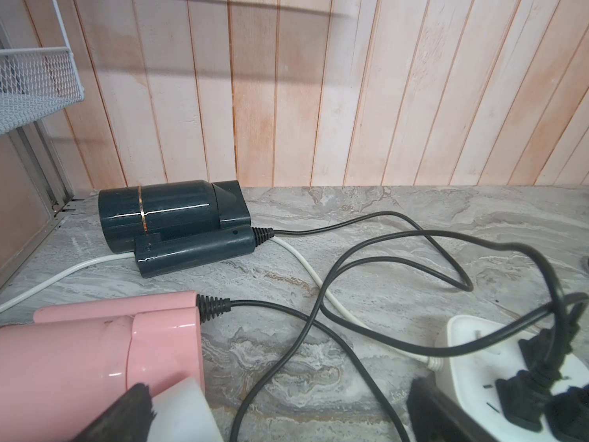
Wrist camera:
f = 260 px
Q: What's the approach-axis offset to the black plug at [576, 409] from the fingertips? Report lengths in cm. Round it. Say it as you would aloud.
A: Three centimetres
Q: Give the up/down error between the gripper's forward axis and the black plug at [576, 409], measured in the wrist camera view. Report lengths in cm. Round it. Say it as you would aloud.
A: Six centimetres down
Q: How far does the hand have to reach forward to get level with the power strip at [466, 376]? Report lengths in cm. Round it. Say it as you would aloud.
A: Six centimetres
Q: Looking at the image, is the black plug at [576, 409] situated on the gripper's left or right?
A: Right
Q: Lateral shift needed to align the end effector with the power strip at [466, 376]? Report lengths in cm. Round it. Say it as you would aloud.
A: Thirteen centimetres to the right
